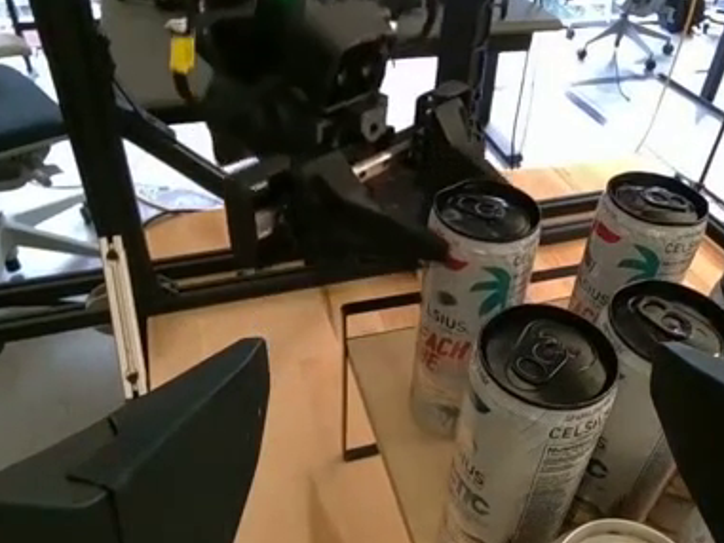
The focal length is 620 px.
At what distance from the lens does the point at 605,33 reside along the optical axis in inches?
153.43

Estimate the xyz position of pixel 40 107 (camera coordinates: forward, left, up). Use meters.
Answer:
(1.663, 0.830, 0.428)

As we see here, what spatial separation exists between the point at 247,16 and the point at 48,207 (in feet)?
6.49

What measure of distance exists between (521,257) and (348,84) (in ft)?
0.44

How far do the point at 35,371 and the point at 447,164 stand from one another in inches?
65.22

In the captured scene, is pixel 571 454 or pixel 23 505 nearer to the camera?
pixel 23 505

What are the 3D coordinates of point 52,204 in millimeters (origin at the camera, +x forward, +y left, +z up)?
(2099, 1006, 222)

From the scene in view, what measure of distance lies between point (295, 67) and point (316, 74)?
0.02 meters

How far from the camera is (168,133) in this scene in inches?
22.43

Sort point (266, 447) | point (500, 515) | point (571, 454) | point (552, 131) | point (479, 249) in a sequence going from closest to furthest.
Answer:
point (571, 454) < point (500, 515) < point (479, 249) < point (266, 447) < point (552, 131)

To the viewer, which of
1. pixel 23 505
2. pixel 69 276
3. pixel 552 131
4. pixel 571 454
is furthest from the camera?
pixel 552 131

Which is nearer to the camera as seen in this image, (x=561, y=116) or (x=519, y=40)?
(x=519, y=40)

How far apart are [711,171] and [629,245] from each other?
286.1cm

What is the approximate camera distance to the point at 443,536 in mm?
311

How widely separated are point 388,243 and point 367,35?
4.33 inches

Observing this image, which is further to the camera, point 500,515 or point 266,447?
point 266,447

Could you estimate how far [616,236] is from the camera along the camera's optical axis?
12.47 inches

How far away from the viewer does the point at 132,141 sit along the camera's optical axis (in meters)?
0.56

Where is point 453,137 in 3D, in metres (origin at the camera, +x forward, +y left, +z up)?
(0.361, -0.055, 0.079)

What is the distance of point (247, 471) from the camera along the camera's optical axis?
97 millimetres

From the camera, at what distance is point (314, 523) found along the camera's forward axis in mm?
499

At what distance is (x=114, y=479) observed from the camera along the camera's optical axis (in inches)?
2.49

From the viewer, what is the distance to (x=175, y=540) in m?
0.07
